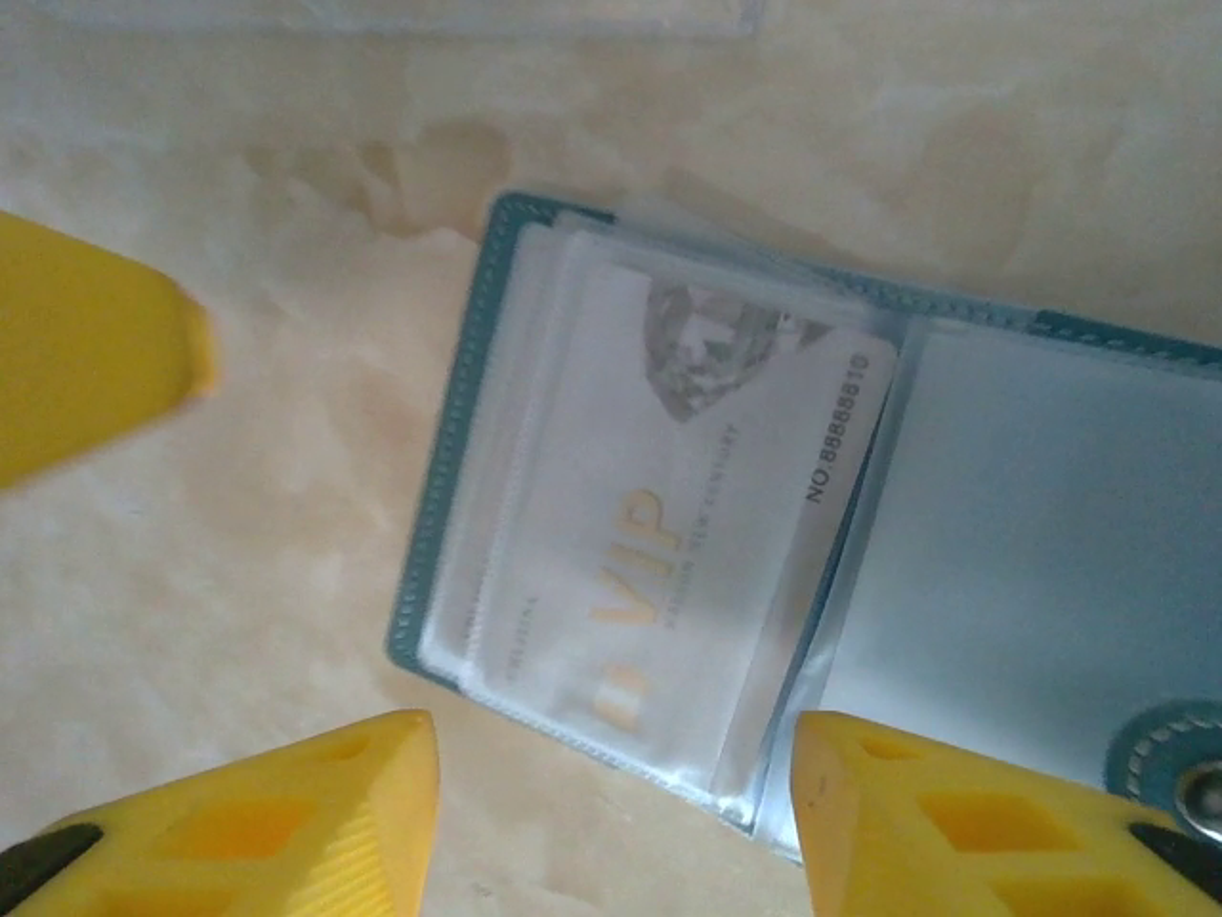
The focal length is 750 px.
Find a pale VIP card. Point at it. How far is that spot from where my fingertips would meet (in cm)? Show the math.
Where the fingertips would meet: at (616, 750), depth ≈ 9.3 cm
Pale VIP card: at (707, 428), depth ≈ 13.1 cm
Ahead = object depth − fingertip depth = 13.1 − 9.3 = 3.8 cm
Right of the fingertips ≈ 1.6 cm
Down from the fingertips ≈ -4.2 cm
Distance = √(ahead² + right² + down²) = √(3.8² + 1.6² + (-4.2)²) = 5.9 cm
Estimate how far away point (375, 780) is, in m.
0.07
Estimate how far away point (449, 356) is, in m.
0.16
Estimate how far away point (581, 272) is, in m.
0.15
